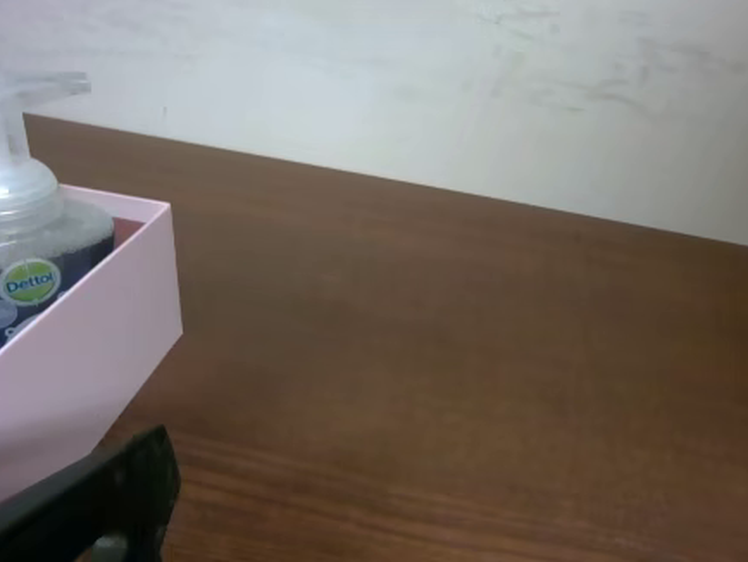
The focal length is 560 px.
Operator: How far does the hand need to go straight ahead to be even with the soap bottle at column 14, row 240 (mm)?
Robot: 145
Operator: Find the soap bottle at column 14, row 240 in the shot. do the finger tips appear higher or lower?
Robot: lower
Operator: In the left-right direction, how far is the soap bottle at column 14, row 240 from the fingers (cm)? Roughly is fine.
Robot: left by 19
